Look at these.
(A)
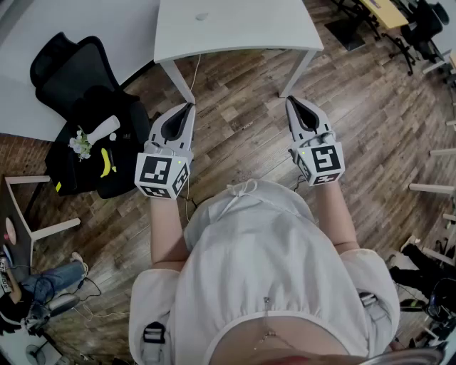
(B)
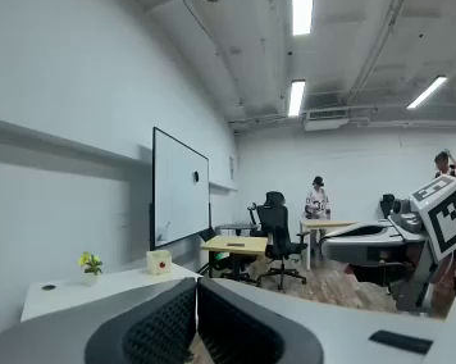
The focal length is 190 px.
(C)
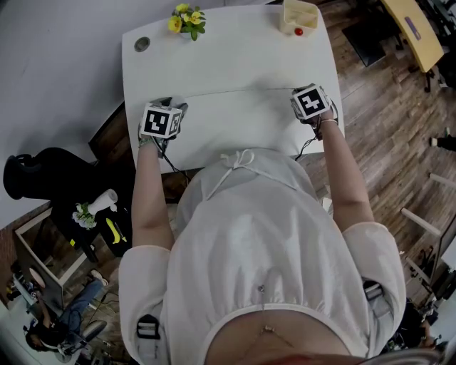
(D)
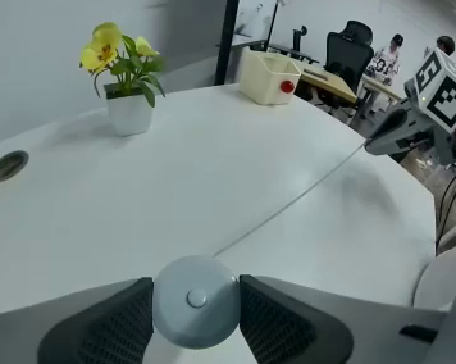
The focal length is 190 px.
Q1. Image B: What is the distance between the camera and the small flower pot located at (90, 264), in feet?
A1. Roughly 2.2 feet

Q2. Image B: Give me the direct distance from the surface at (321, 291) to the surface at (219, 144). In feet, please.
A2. Roughly 9.9 feet

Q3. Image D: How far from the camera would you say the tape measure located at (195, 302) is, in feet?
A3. Roughly 0.3 feet

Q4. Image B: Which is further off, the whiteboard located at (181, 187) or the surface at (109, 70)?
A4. The whiteboard located at (181, 187)

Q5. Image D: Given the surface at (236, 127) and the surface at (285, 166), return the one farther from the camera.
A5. The surface at (236, 127)

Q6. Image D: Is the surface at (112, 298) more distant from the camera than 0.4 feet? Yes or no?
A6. No

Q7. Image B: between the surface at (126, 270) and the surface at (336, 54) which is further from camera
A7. The surface at (336, 54)

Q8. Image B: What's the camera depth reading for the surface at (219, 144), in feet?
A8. Roughly 12.6 feet

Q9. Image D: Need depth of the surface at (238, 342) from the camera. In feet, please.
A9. Roughly 0.4 feet

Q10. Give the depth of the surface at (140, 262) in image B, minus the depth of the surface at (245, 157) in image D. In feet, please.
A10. 3.9 feet

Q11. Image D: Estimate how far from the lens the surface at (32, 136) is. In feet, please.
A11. Roughly 0.7 feet

